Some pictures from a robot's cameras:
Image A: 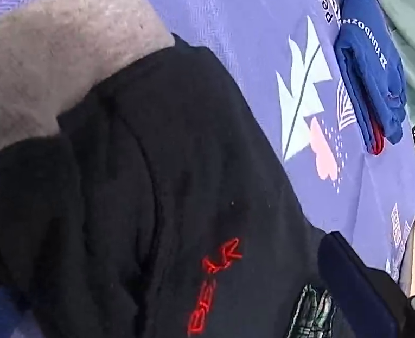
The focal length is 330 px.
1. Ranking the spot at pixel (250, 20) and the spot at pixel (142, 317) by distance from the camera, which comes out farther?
The spot at pixel (250, 20)
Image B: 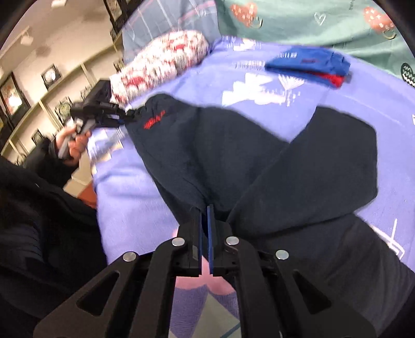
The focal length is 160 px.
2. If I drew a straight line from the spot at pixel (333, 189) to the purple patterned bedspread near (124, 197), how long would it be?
0.264 m
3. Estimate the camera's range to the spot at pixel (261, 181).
0.152 m
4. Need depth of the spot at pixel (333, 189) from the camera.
0.127 m
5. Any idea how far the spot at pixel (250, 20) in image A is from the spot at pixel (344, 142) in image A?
0.235 m
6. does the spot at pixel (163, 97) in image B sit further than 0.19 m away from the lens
Yes
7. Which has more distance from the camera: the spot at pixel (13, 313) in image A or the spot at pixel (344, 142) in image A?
The spot at pixel (344, 142) in image A
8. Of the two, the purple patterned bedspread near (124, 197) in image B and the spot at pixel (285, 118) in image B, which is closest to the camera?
The purple patterned bedspread near (124, 197) in image B
